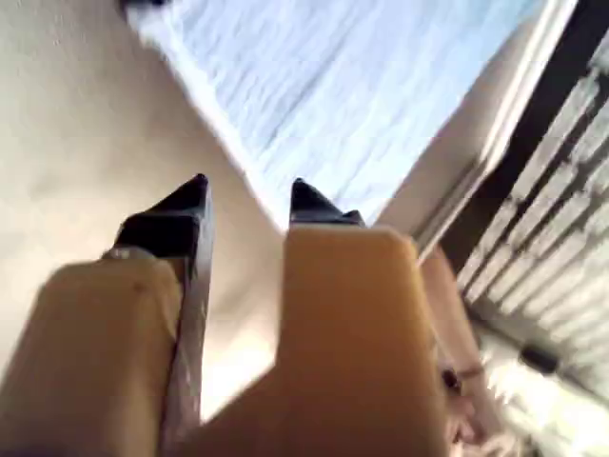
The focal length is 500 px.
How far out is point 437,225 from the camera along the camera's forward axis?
77.0 centimetres
